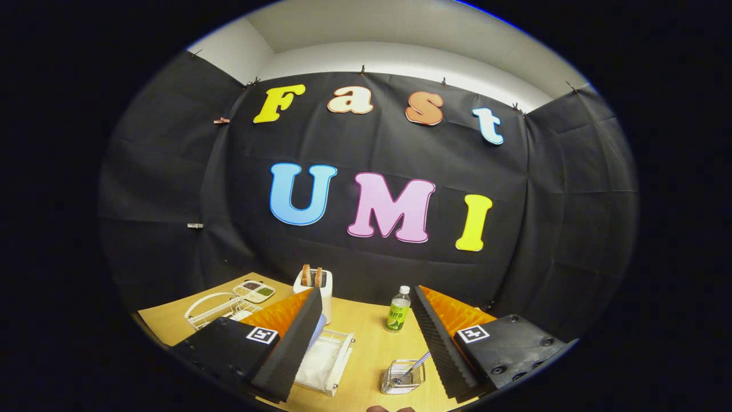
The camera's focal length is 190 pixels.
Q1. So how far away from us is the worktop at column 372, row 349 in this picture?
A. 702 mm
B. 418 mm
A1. B

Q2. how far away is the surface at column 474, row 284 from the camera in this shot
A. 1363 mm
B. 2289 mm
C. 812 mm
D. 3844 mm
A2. C

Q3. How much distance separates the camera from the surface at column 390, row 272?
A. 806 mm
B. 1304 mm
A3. A

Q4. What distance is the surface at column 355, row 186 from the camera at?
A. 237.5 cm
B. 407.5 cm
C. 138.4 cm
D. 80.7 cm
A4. D

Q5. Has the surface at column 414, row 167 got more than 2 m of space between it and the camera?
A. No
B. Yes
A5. A

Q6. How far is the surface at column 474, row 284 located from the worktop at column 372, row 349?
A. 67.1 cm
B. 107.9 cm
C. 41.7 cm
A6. A

